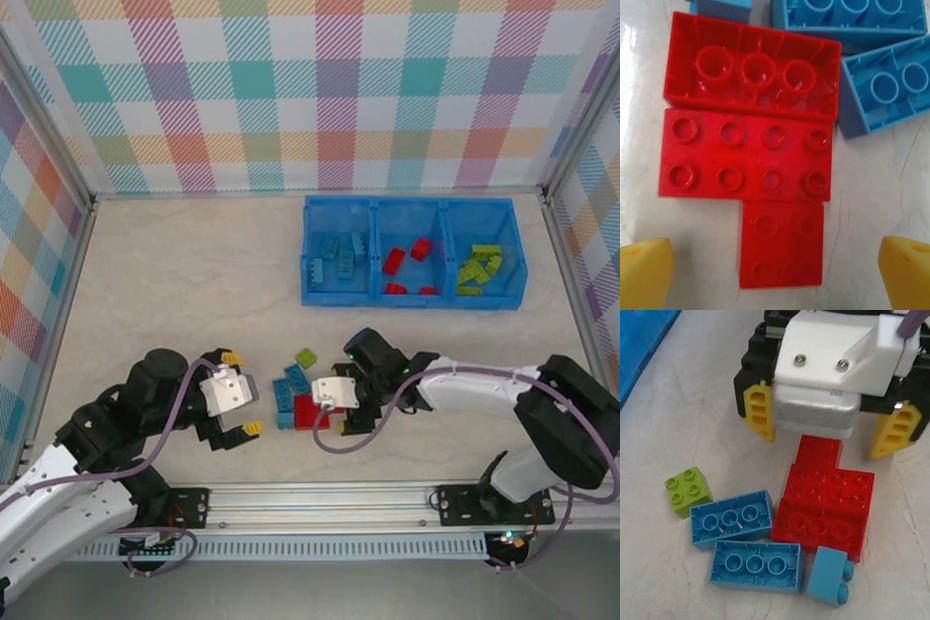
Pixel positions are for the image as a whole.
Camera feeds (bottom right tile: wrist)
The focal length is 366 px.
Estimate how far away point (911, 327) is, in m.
0.147
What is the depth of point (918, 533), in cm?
25.8
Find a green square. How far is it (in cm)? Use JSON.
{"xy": [688, 489], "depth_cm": 29.8}
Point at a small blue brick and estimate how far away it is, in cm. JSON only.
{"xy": [829, 576], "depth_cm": 23.0}
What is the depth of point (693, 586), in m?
0.285
